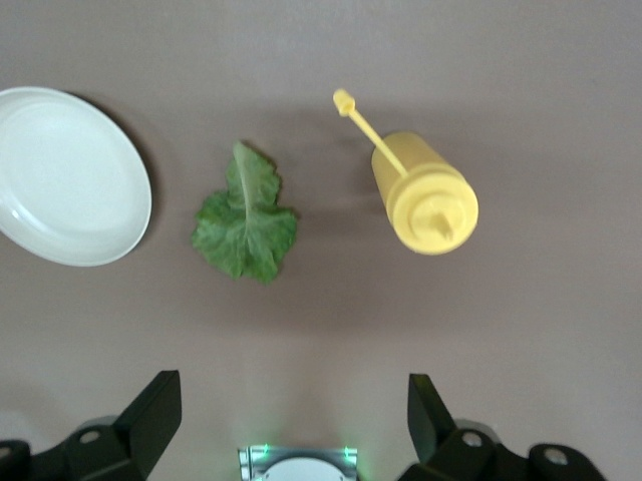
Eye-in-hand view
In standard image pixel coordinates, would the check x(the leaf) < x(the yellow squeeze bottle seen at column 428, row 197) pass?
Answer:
Yes.
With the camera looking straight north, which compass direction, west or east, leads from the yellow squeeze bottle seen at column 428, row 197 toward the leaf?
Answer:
West.
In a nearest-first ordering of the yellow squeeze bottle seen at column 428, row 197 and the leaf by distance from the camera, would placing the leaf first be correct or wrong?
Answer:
Wrong.
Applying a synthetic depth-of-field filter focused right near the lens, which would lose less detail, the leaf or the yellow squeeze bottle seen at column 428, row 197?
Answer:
The yellow squeeze bottle.
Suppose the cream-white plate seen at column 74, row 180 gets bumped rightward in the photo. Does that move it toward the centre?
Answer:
Yes.
